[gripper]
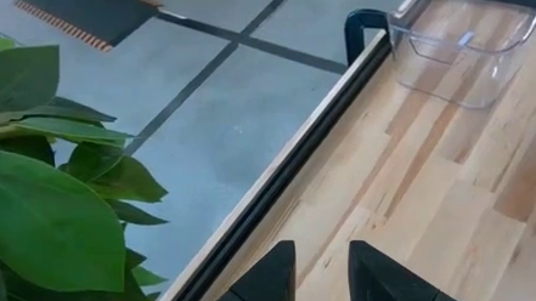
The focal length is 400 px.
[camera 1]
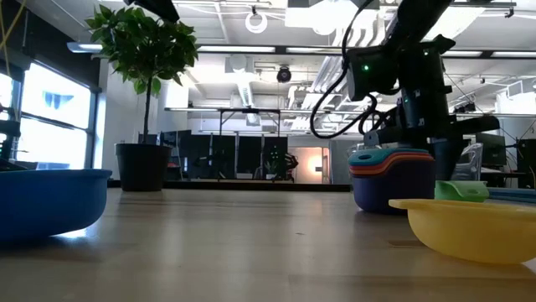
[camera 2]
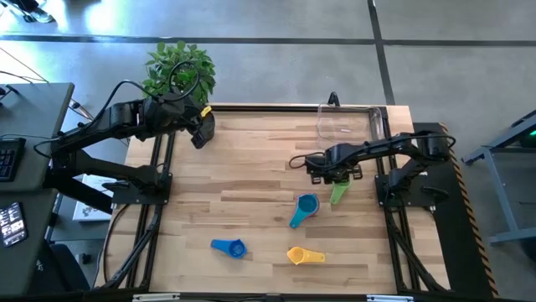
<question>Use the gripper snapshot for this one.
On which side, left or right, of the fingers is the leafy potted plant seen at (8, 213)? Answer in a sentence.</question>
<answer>To grasp the leafy potted plant seen at (8, 213), the jaws have to slide left.</answer>
